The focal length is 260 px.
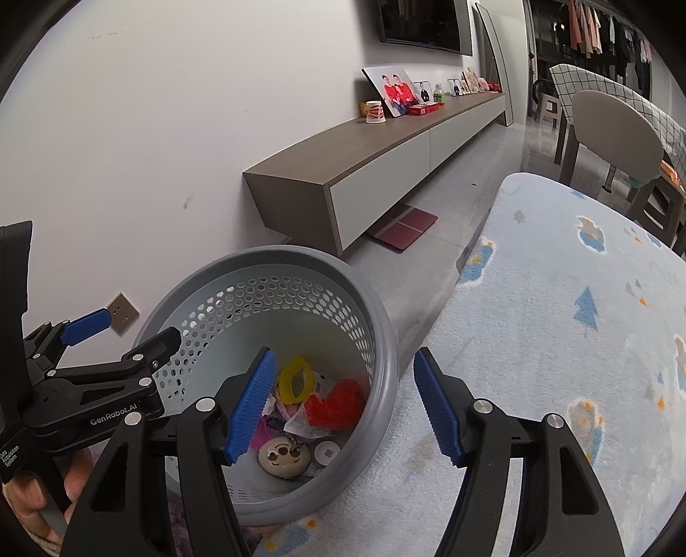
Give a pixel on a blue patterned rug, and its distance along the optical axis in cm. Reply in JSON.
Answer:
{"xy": [557, 325], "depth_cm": 17.9}

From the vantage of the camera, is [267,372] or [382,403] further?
[382,403]

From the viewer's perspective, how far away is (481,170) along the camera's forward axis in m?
1.29

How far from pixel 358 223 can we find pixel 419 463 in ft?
1.99

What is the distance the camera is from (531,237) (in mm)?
253

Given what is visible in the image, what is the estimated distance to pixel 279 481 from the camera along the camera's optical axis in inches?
11.62

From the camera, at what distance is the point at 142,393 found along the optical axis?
0.295ft

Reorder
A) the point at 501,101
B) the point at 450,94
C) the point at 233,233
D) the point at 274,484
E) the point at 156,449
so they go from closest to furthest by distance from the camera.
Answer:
the point at 156,449 → the point at 274,484 → the point at 233,233 → the point at 450,94 → the point at 501,101

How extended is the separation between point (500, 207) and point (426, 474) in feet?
1.06

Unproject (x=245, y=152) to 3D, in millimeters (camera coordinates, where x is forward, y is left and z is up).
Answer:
(638, 281, 400)

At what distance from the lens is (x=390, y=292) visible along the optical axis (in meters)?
0.80

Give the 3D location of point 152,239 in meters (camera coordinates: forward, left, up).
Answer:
(0.531, 0.489, 0.135)

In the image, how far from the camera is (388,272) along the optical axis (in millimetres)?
858

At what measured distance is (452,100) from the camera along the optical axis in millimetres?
1160

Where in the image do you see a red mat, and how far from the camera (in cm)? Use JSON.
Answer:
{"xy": [403, 229], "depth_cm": 96.7}

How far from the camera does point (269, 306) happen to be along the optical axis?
32.4cm

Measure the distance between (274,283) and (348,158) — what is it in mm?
446

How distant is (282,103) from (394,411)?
2.768ft

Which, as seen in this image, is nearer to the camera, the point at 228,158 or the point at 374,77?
the point at 228,158
